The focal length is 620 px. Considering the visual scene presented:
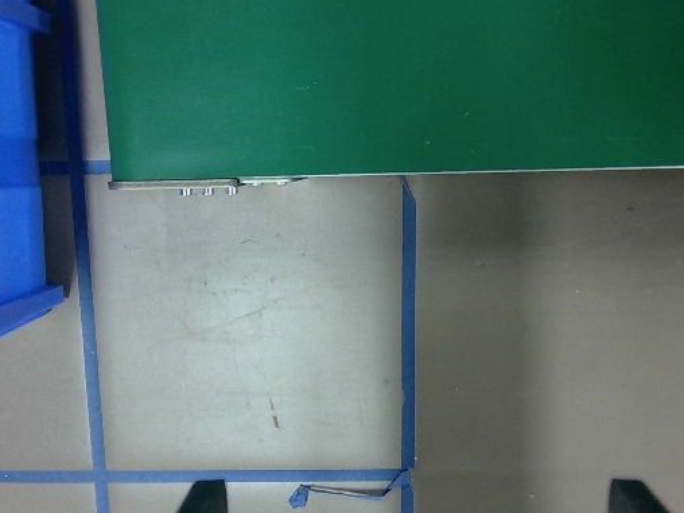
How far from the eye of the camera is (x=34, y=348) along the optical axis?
49.4 cm

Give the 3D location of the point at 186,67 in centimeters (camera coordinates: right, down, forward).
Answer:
(-9.3, -11.3, 38.2)

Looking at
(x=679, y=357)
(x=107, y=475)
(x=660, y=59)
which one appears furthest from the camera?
(x=107, y=475)

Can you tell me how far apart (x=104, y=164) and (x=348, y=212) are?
0.597 feet

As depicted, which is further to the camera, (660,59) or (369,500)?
(369,500)

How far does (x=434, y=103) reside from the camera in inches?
14.87

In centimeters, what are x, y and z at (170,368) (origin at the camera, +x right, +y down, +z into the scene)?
(-13.3, 8.7, 49.0)

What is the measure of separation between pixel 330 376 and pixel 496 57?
0.261 metres

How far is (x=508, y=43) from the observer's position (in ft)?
1.216

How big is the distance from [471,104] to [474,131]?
16 millimetres

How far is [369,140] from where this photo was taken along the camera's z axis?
0.383 meters

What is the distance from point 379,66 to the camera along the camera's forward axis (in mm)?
376

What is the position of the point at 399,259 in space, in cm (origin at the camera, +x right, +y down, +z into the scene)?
(4.3, 0.2, 46.6)

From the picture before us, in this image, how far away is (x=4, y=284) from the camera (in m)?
0.425

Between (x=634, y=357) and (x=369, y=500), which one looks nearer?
(x=634, y=357)

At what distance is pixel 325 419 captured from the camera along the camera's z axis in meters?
0.489

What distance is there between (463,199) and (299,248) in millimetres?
127

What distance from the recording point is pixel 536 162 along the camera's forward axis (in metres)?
0.380

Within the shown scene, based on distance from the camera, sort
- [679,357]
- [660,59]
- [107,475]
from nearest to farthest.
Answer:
1. [660,59]
2. [679,357]
3. [107,475]

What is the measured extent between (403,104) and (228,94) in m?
0.106

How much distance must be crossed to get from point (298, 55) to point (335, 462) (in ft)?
1.008

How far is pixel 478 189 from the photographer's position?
45.4cm
